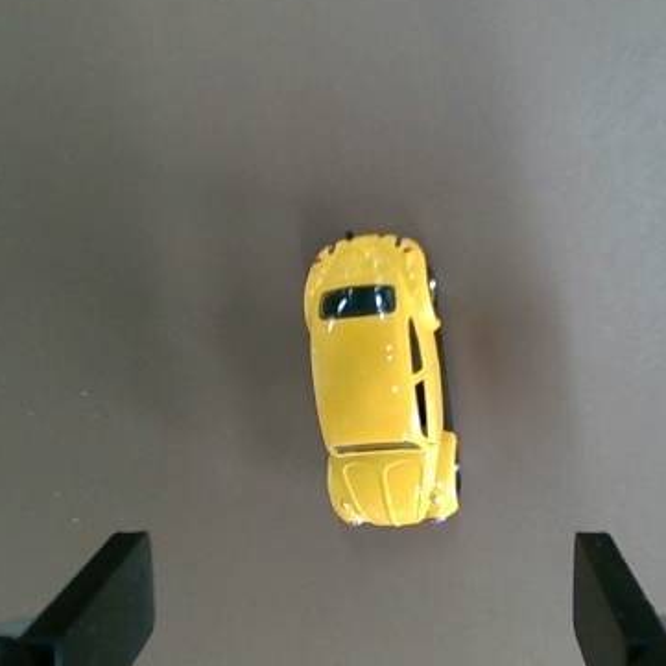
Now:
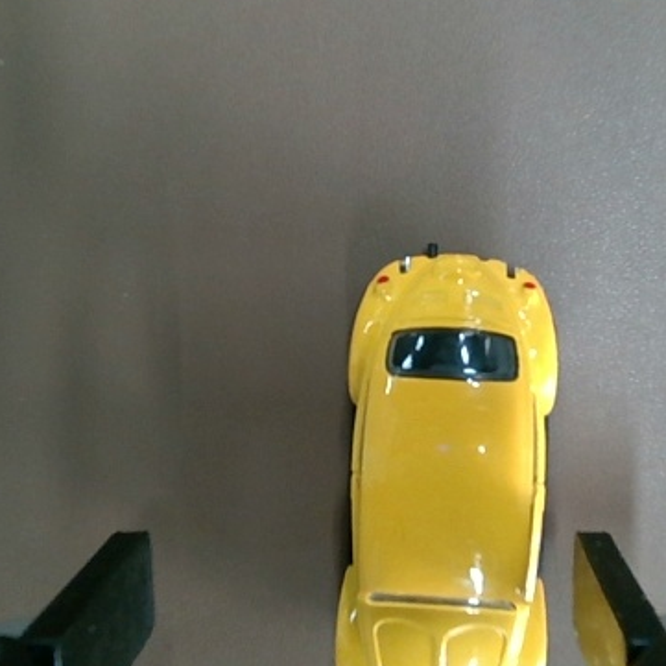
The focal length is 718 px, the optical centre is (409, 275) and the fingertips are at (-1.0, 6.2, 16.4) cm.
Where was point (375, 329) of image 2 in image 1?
[315, 293]
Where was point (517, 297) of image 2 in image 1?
[401, 259]
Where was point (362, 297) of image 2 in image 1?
[308, 274]
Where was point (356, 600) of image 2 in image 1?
[330, 453]
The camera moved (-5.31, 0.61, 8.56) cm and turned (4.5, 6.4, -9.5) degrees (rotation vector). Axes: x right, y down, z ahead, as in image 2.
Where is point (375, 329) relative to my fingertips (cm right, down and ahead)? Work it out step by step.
In image 1: (315, 293)
Lens distortion: small
Corrected for the turn = (315, 293) rotated by (-4.5, -6.4, 9.5) degrees = (225, 327)
Parallax in x = 225 - 375 = -150 px
Pixels from centre = 225 - 409 = -184 px
Depth = (focal length * move right - pixels from centre * move ahead) / parallax = (718 * (-5.31) - (-184) * 8.56) / (-150) = (-3812.58 - (-1575.04)) / (-150) = -2237.54 / (-150) = 14.9 cm
Right of the camera = (x - centre x) * depth / focal length = (375 - 409) * 14.9 / 718 = -0.7 cm
Down from the camera = (y - centre y) * depth / focal length = (329 - 275) * 14.9 / 718 = 1.1 cm
From the fingertips = (right, down, depth) - fingertips = (-0.7, 1.1, 14.9) - (-1.0, 6.2, 16.4) = (0.3, -5.1, -1.5) cm
Between the fingers? no
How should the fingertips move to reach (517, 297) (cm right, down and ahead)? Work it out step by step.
In image 1: (401, 259)
Lens distortion: small
Corrected for the turn = (401, 259) rotated by (-4.5, -6.4, 9.5) degrees = (319, 308)
Parallax in x = 319 - 517 = -198 px
Pixels from centre = 319 - 409 = -90 px
Depth = (focal length * move right - pixels from centre * move ahead) / parallax = (718 * (-5.31) - (-90) * 8.56) / (-198) = (-3812.58 - (-770.4)) / (-198) = -3042.18 / (-198) = 15.4 cm
Right of the camera = (x - centre x) * depth / focal length = (517 - 409) * 15.4 / 718 = 2.3 cm
Down from the camera = (y - centre y) * depth / focal length = (297 - 275) * 15.4 / 718 = 0.5 cm
From the fingertips = (right, down, depth) - fingertips = (2.3, 0.5, 15.4) - (-1.0, 6.2, 16.4) = (3.3, -5.7, -1.0) cm
Between the fingers? no
